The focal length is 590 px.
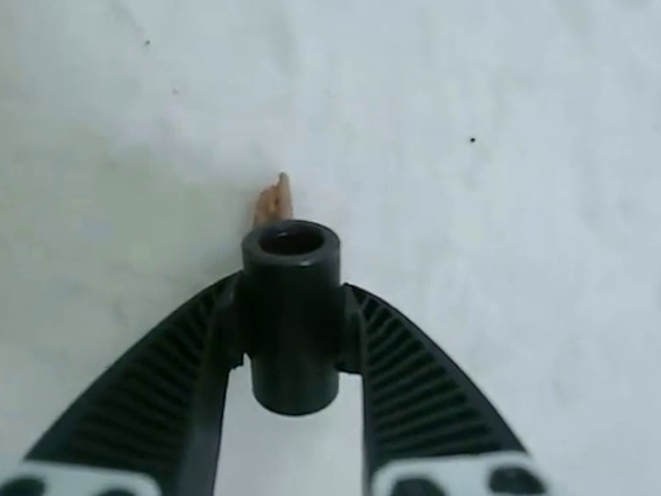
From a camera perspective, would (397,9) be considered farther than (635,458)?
No

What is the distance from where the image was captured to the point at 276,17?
12.4 centimetres

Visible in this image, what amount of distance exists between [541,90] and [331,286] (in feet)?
0.221

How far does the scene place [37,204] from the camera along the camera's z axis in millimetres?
126

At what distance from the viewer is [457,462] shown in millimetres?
81

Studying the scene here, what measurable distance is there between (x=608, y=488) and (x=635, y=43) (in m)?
0.111

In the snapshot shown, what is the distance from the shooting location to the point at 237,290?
120 millimetres

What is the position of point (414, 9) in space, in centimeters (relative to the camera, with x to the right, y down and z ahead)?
(1.8, -5.2, 12.7)

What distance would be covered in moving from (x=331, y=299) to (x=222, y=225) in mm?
33

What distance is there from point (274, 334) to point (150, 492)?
4.5 cm

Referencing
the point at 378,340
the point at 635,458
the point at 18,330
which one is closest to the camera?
the point at 378,340

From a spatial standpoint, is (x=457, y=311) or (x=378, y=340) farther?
(x=457, y=311)

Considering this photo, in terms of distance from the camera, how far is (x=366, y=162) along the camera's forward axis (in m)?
0.133

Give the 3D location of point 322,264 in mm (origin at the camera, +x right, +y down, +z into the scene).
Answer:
(-2, 3, 111)

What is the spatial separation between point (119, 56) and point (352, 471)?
111 mm

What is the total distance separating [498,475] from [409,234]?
6.7 cm

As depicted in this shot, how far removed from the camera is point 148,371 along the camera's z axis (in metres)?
0.099

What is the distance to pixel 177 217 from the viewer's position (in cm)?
13.0

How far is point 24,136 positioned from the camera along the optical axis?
122 millimetres

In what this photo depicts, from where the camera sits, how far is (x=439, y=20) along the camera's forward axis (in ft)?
0.420

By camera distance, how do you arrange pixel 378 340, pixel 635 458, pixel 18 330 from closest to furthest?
pixel 378 340, pixel 18 330, pixel 635 458

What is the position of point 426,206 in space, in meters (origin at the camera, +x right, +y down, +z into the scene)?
(0.022, -0.010, 0.137)
